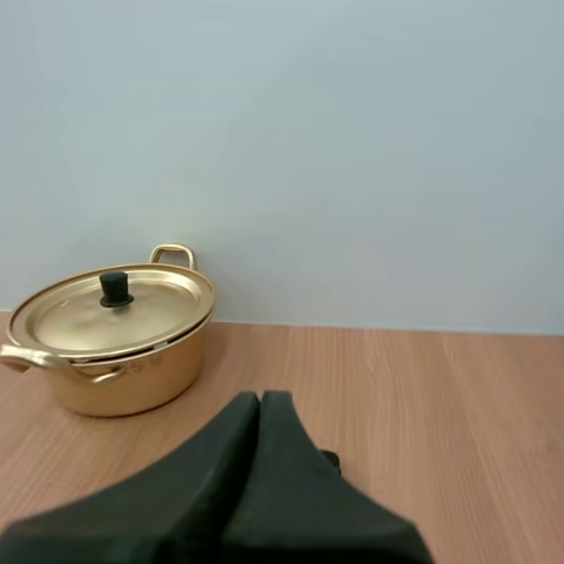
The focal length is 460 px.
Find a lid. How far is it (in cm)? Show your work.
Pixel: (116, 310)
Edges: (10, 327), (214, 296)
Apparent size = √((214 - 10)² + (327 - 296)²) = 206 px
Real size ≈ 16.3 cm
Distance from the camera = focal length · real size / apparent size = 460 · 16.3 / 206 = 36.4 cm
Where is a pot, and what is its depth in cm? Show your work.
Pixel: (114, 335)
Edges: (38, 368), (213, 306)
Apparent size = √((213 - 38)² + (368 - 306)²) = 186 px
Real size ≈ 13.7 cm
Distance from the camera = focal length · real size / apparent size = 460 · 13.7 / 186 = 33.9 cm
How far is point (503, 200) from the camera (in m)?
0.433
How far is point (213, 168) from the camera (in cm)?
44.2
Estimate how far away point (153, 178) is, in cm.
45.1
